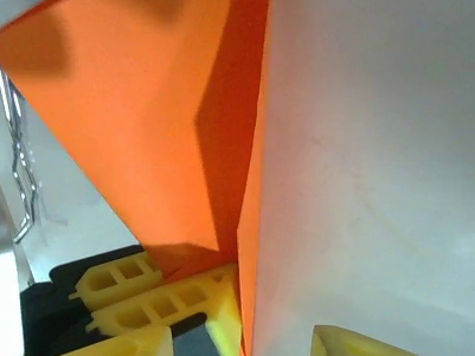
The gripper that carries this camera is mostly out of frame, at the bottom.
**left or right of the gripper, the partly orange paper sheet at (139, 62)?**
Left

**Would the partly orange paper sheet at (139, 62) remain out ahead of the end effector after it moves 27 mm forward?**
Yes

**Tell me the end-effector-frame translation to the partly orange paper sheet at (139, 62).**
29 mm to the left / 44 mm up / 62 mm forward

